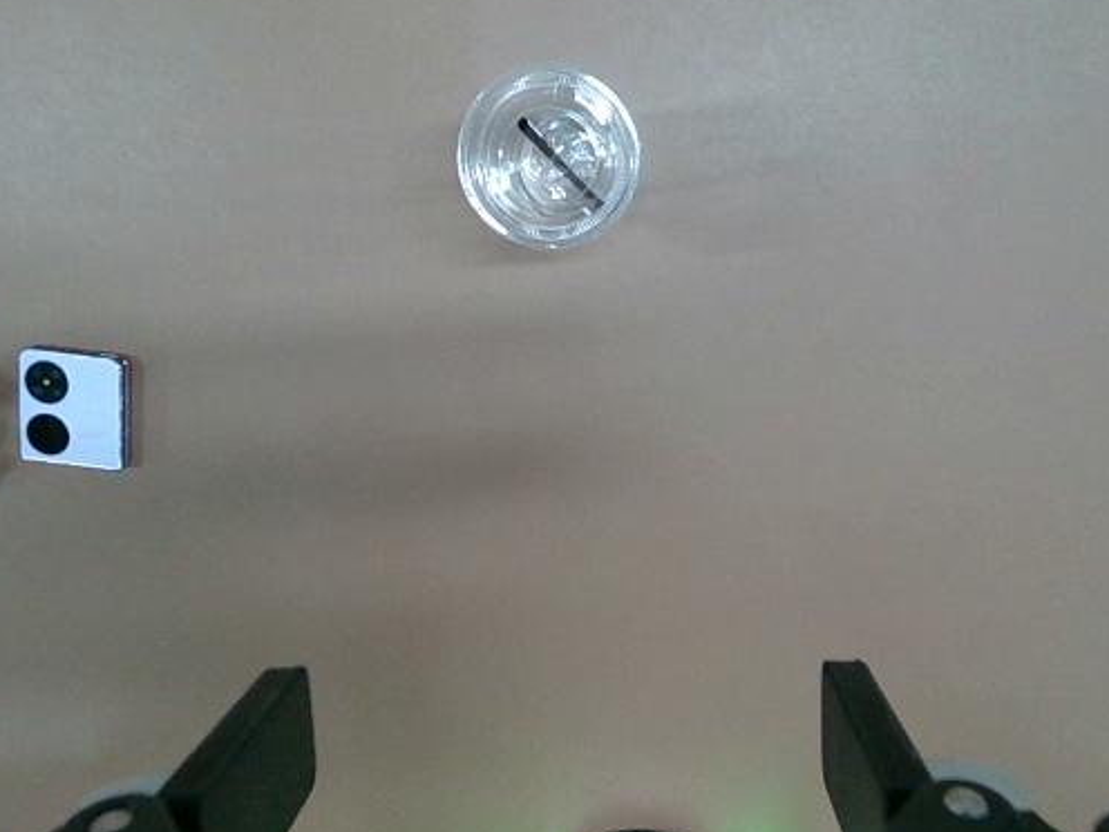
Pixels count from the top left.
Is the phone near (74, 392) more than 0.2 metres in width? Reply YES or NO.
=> NO
